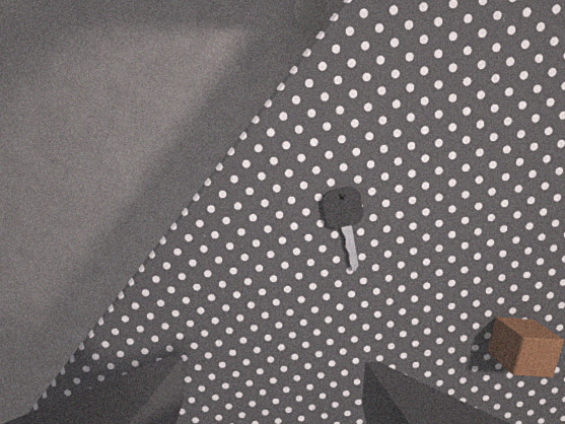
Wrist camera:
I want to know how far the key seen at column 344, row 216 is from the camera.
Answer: roughly 202 millimetres
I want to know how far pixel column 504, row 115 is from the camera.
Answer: roughly 198 millimetres
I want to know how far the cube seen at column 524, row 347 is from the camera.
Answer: roughly 199 millimetres
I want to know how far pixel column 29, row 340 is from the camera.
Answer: roughly 1211 millimetres
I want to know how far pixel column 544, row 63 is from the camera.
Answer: roughly 194 millimetres
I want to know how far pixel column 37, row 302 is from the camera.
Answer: roughly 1185 millimetres
